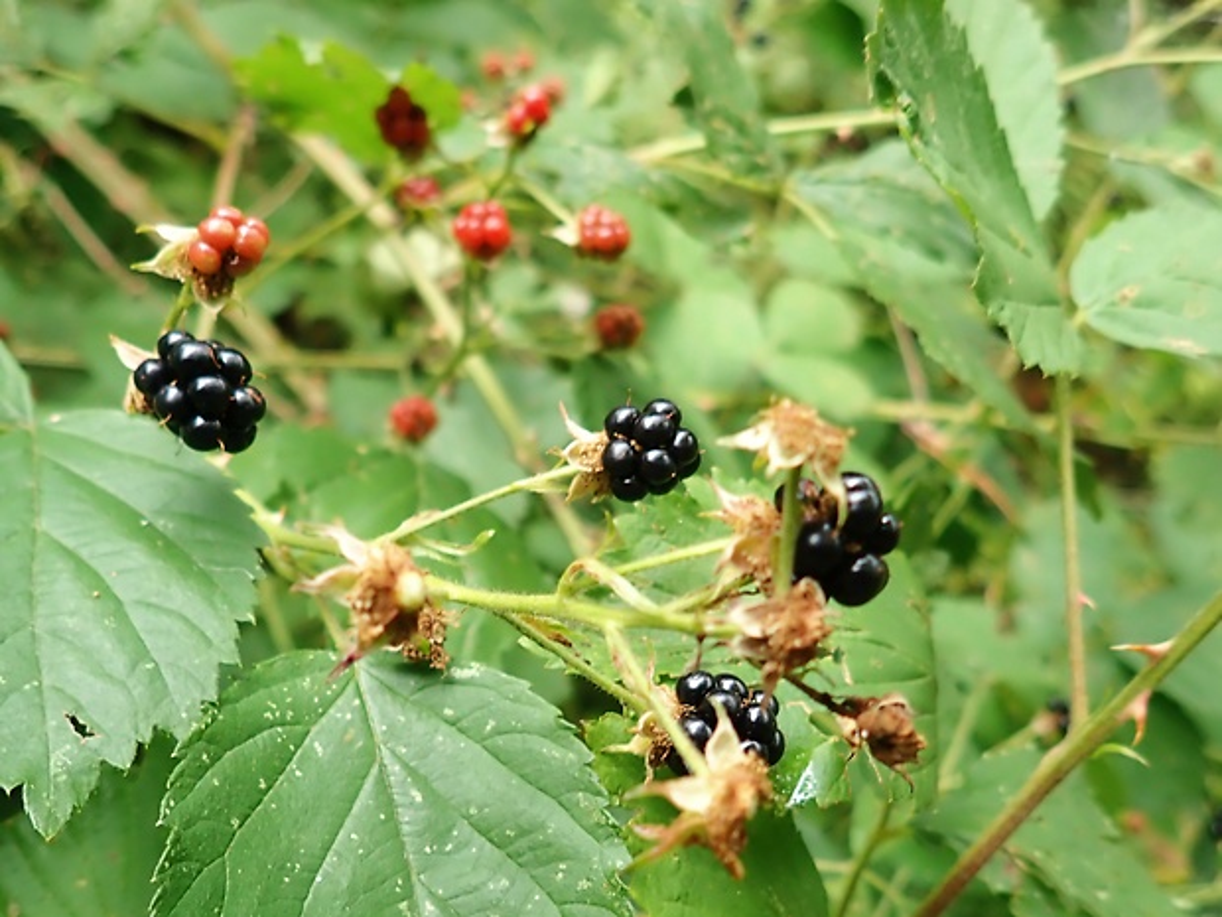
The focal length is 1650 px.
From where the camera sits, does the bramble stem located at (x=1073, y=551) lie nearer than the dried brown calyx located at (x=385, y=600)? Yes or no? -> No
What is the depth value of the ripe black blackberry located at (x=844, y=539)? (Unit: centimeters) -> About 16.4 centimeters from the camera.
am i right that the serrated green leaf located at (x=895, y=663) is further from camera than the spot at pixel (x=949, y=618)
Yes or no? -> No
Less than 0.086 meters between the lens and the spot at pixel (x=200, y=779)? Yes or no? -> No
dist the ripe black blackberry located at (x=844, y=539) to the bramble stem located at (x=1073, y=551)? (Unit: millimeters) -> Somewhere around 68 millimeters.
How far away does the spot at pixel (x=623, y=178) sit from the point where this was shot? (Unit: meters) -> Close to 0.268 meters.
